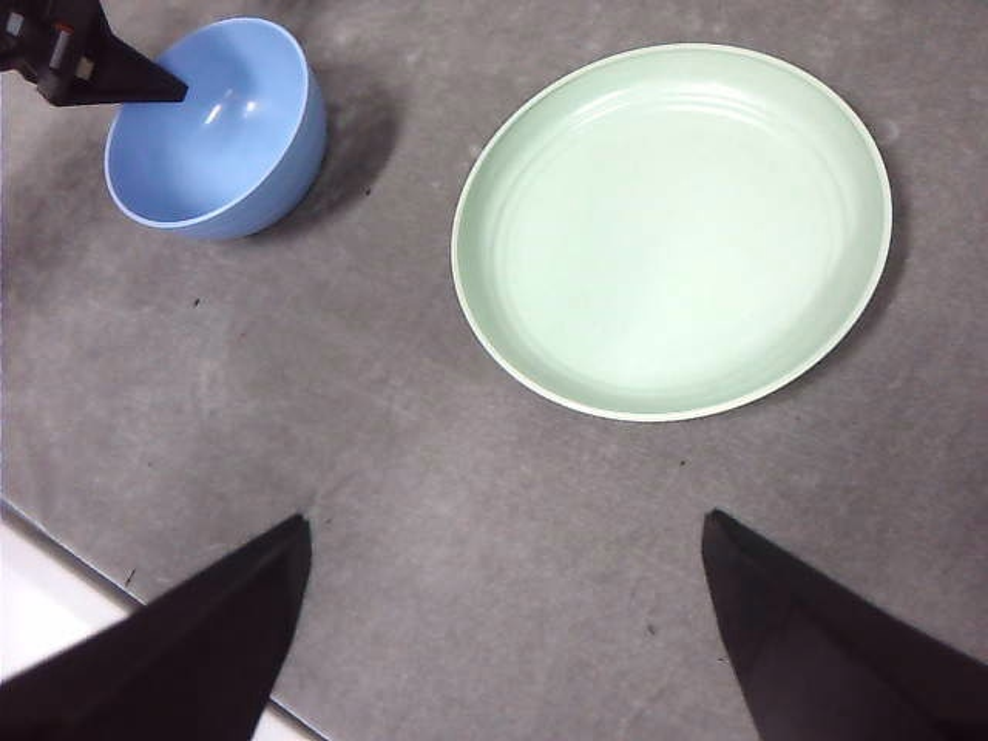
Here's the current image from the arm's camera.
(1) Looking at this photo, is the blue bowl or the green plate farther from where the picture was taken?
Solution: The blue bowl
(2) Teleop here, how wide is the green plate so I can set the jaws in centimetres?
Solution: 20.1 cm
